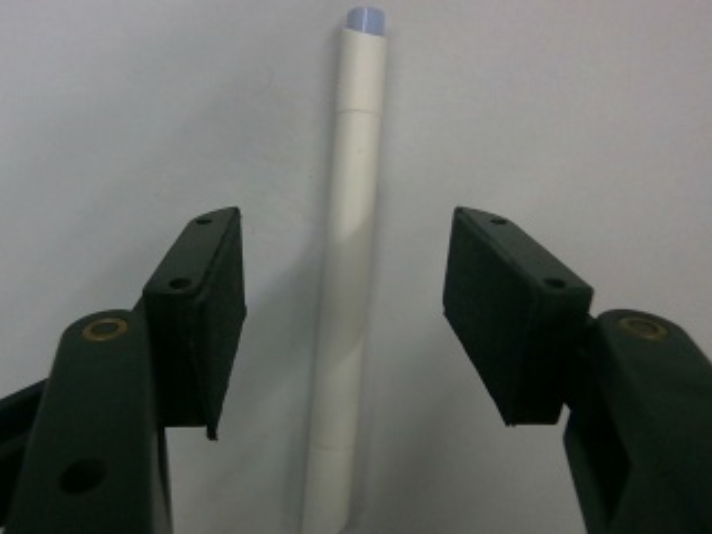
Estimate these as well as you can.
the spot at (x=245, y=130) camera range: 0.140 metres
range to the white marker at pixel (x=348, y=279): 0.136 metres
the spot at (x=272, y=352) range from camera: 0.142 metres
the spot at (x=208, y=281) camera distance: 0.079 metres
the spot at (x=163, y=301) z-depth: 0.072 metres
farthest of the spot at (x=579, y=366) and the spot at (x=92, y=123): the spot at (x=92, y=123)
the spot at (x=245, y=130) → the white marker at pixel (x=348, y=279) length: 0.053 metres
